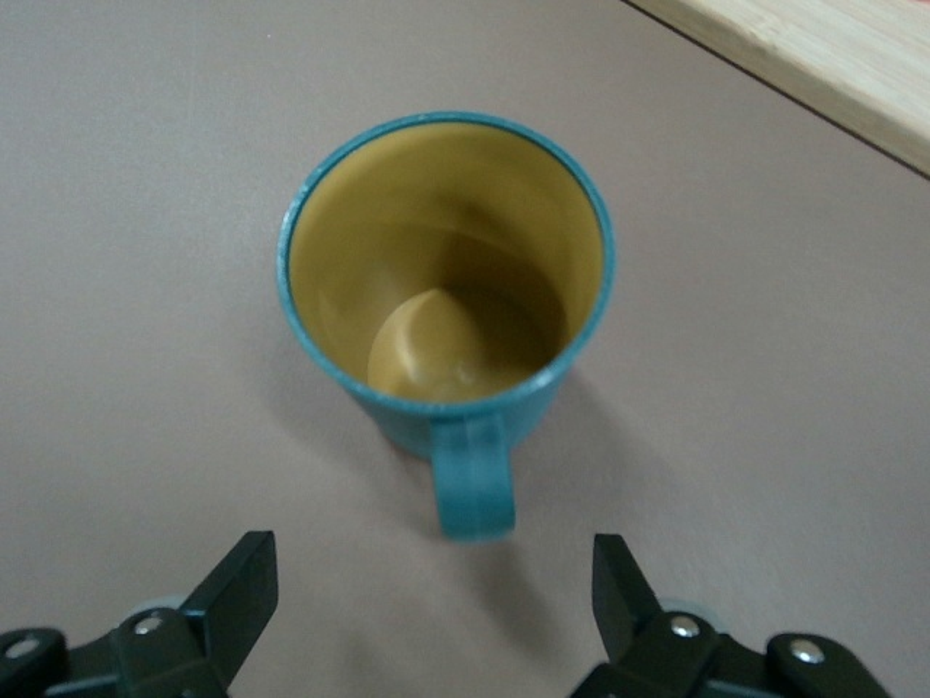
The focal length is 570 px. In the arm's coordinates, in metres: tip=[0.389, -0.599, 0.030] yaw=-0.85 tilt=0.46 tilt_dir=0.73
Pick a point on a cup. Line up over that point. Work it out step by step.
Cup: pixel (445, 284)
Going straight down, the gripper lands at: (442, 569)
Offset right in the image ≈ 0.001 m
Offset up in the image ≈ 0.111 m
Image right, in the arm's axes = (cos(yaw), sin(yaw)) = (cos(-0.85), sin(-0.85)) = (0.660, -0.751)
Image up, in the arm's axes = (-sin(yaw), cos(yaw)) = (0.751, 0.660)
Move = offset right * image right + offset up * image up = 0.001 * (0.660, -0.751) + 0.111 * (0.751, 0.660) = (0.084, 0.073) m
Target = tip + move = (0.389, -0.599) + (0.084, 0.073) = (0.473, -0.526) m
Length of the move = sqrt(0.084^2 + 0.073^2) = 0.111 m
Lined up before moving (within 0.02 m)? 0.111 >= 0.02, so no
